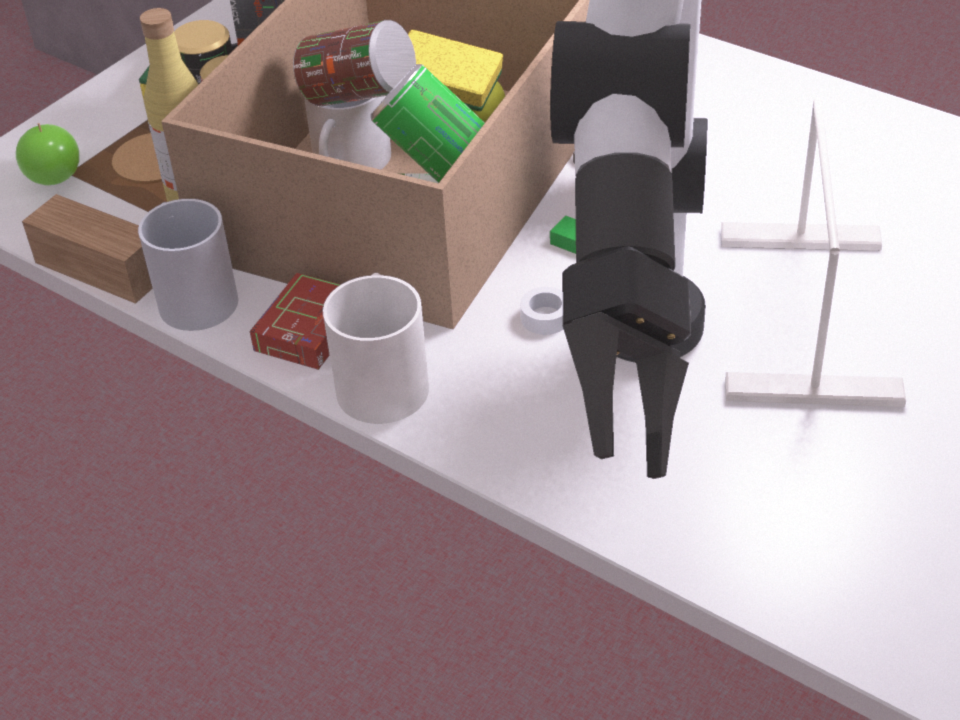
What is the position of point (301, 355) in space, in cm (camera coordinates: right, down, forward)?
(-16.9, -0.4, 143.5)

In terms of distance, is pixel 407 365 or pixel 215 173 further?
pixel 215 173

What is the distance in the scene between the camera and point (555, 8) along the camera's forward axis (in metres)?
1.659

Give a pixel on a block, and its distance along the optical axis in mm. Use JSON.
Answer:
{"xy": [89, 247], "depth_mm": 1503}

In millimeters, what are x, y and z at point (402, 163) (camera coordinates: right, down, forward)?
(-85, -217, 1669)

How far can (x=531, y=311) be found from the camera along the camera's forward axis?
1458 mm

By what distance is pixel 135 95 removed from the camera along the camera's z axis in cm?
179.8

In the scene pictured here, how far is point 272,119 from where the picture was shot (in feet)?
5.367

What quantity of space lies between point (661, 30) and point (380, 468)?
144.8cm

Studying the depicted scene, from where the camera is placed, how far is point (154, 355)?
8.490 ft

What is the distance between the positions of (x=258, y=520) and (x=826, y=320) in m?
1.210

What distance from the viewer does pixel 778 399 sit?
4.510 feet

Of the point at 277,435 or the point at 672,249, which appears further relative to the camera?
the point at 277,435

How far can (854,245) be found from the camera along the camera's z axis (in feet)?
5.001

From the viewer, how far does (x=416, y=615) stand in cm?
216.4

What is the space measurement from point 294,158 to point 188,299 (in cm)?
17.6

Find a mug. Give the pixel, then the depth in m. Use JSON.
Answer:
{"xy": [190, 272], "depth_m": 1.439}

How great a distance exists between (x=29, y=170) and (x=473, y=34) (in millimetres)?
516

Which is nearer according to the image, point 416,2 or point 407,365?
point 407,365
